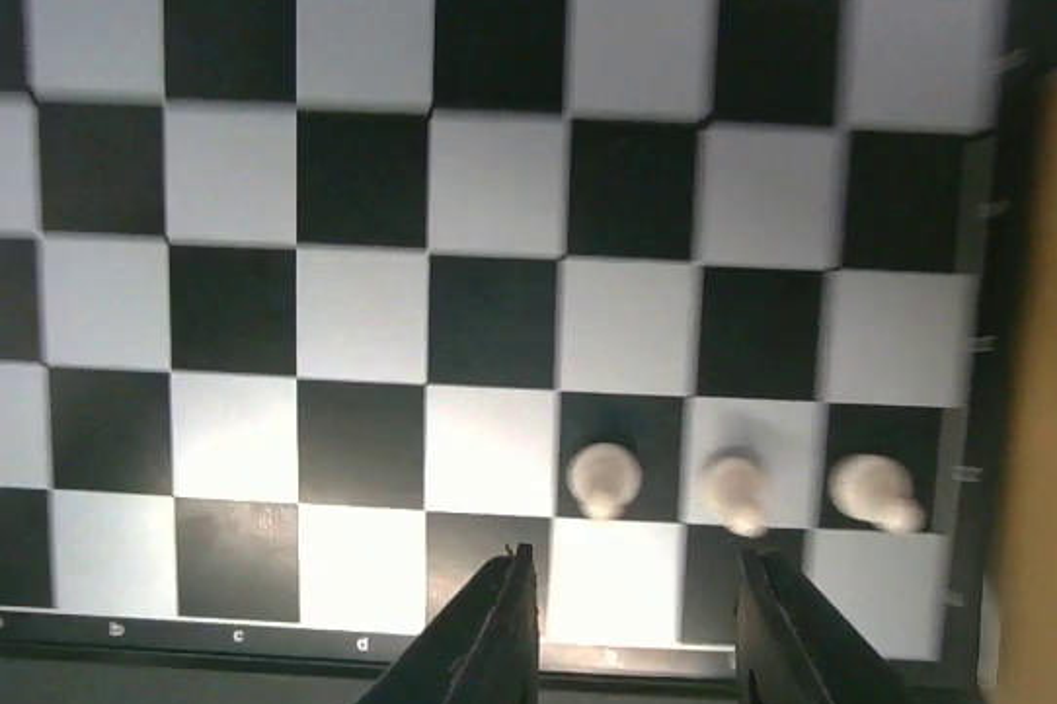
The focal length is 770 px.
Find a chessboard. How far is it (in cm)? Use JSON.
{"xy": [426, 178], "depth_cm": 17.6}
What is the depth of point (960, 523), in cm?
18.4
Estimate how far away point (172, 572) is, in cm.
18.9
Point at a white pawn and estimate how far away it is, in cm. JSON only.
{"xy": [868, 486], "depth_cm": 17.4}
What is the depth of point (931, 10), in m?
0.170
